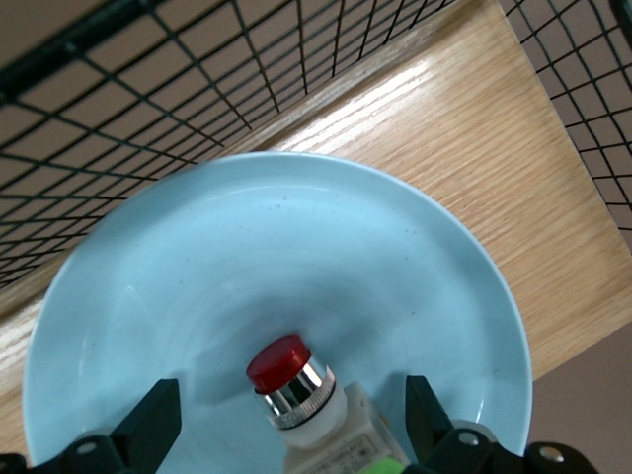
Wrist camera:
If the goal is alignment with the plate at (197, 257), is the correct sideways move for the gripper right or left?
left
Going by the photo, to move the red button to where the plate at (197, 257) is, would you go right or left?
left
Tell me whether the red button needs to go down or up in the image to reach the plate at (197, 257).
up
